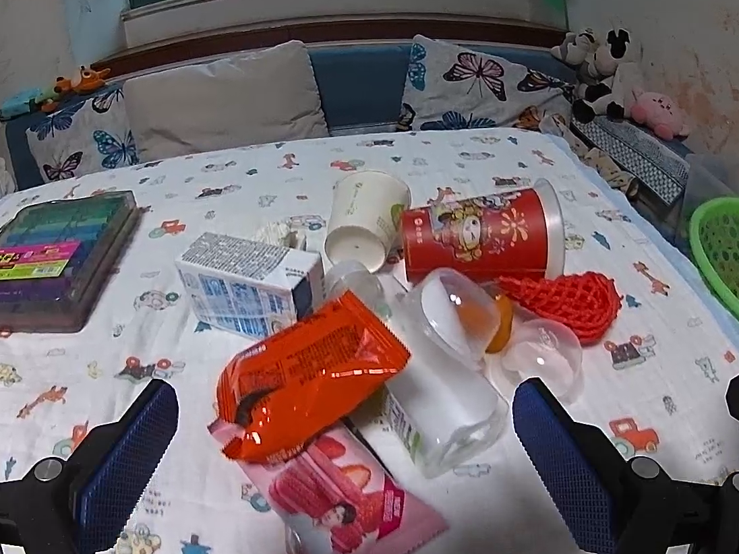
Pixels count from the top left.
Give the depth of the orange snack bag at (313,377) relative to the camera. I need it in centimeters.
20.9 centimeters.
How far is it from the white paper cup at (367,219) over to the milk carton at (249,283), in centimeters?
11.6 centimeters.
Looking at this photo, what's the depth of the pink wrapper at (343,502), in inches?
7.1 inches.
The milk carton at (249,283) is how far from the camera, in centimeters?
26.9 centimeters.
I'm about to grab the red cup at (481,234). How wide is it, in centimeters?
6.1 centimeters.
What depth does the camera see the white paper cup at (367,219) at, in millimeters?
336 millimeters.
